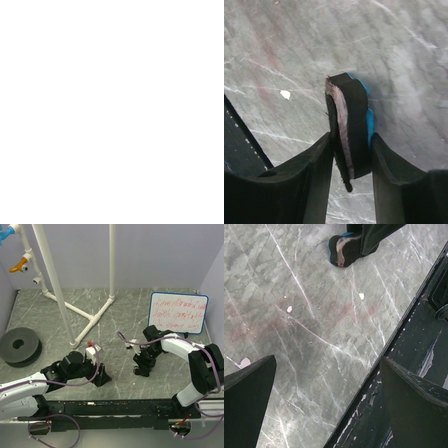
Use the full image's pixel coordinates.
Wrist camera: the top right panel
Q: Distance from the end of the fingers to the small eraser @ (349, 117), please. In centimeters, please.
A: That's about 3.2 cm.
